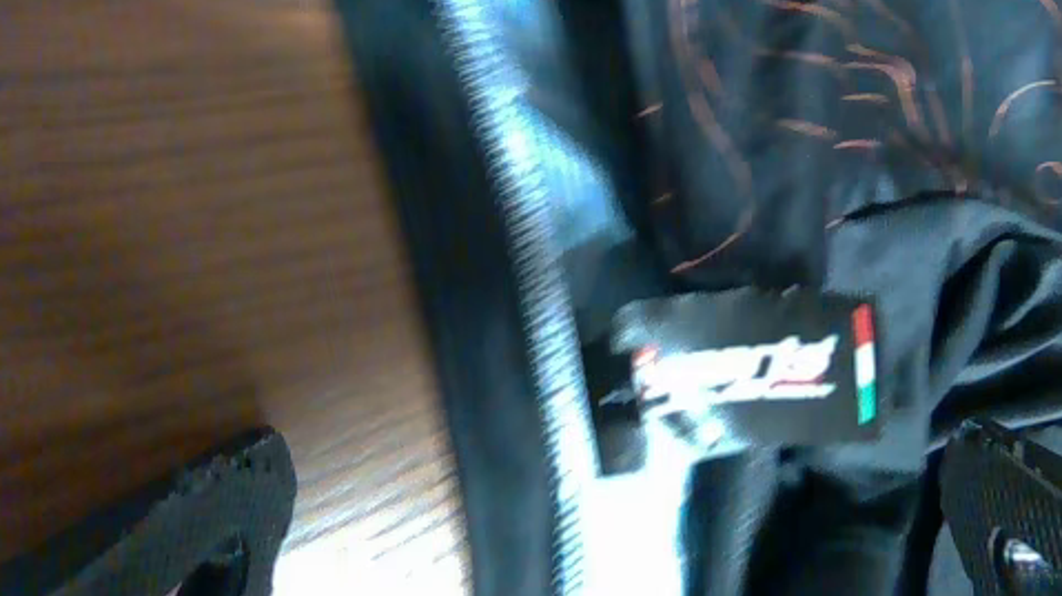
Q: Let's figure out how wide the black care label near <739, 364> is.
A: 2.8cm
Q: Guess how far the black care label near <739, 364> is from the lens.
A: 12.4cm
